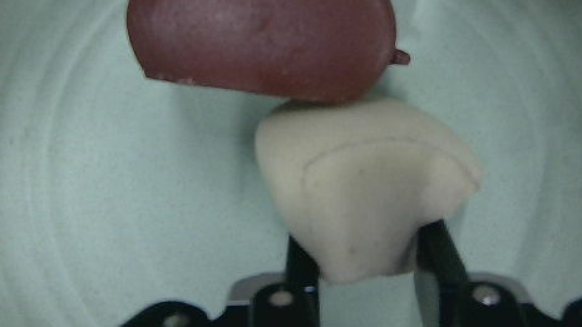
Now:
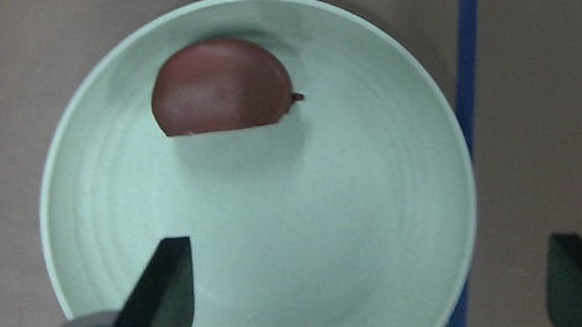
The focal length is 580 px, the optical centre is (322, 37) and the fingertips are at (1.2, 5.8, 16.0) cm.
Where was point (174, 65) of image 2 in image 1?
out of view
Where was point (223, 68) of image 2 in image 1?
out of view
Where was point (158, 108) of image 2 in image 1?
[138, 25]
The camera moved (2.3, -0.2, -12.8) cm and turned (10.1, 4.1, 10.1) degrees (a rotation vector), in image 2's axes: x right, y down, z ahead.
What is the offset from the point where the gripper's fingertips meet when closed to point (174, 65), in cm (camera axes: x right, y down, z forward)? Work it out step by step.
Match in image 1: out of view, so can't triangulate
Depth by eye ≈ 25.5 cm
Right of the camera = (x - centre x) * depth / focal length = (174 - 322) * 25.5 / 580 = -6.5 cm
Down from the camera = (y - centre y) * depth / focal length = (65 - 37) * 25.5 / 580 = 1.2 cm
From the fingertips = (right, down, depth) - fingertips = (-6.5, 1.2, 25.5) - (1.2, 5.8, 16.0) = (-7.7, -4.6, 9.5) cm
Between the fingers? no
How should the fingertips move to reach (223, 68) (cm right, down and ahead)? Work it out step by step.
Match in image 1: out of view, so can't triangulate
Depth by eye ≈ 25.6 cm
Right of the camera = (x - centre x) * depth / focal length = (223 - 322) * 25.6 / 580 = -4.4 cm
Down from the camera = (y - centre y) * depth / focal length = (68 - 37) * 25.6 / 580 = 1.4 cm
From the fingertips = (right, down, depth) - fingertips = (-4.4, 1.4, 25.6) - (1.2, 5.8, 16.0) = (-5.6, -4.4, 9.6) cm
Between the fingers? no
